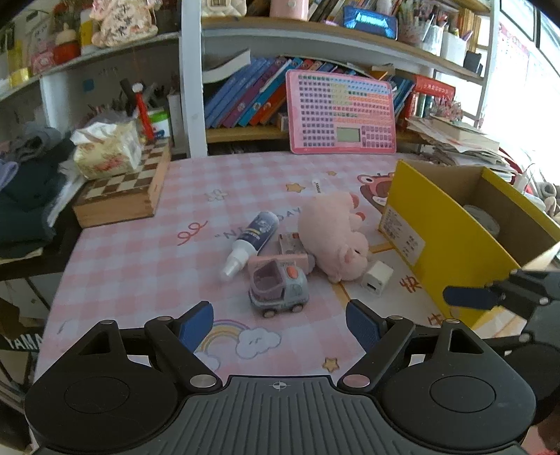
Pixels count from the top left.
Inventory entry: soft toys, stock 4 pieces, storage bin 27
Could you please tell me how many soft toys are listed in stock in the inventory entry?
4 pieces
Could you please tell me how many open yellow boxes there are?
One
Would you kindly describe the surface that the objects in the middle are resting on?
They are on a table covered with a pink checked cloth.
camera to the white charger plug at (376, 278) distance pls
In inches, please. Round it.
11
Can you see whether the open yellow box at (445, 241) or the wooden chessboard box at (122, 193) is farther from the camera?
wooden chessboard box
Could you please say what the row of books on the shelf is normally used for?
Books are normally used for reading.
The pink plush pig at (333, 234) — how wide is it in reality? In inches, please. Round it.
3
